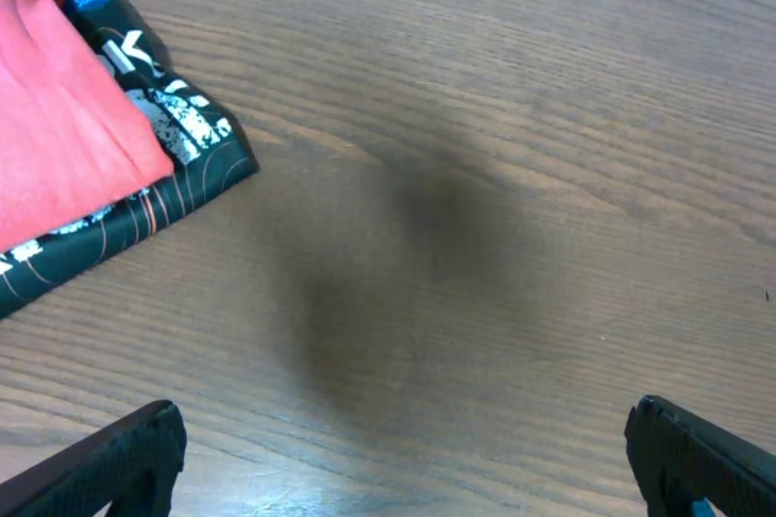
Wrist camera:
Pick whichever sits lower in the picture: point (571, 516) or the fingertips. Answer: point (571, 516)
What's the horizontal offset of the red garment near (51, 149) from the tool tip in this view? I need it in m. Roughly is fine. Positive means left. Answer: +0.16
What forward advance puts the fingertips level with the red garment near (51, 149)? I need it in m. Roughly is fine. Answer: 0.14
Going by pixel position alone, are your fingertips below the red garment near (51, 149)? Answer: yes
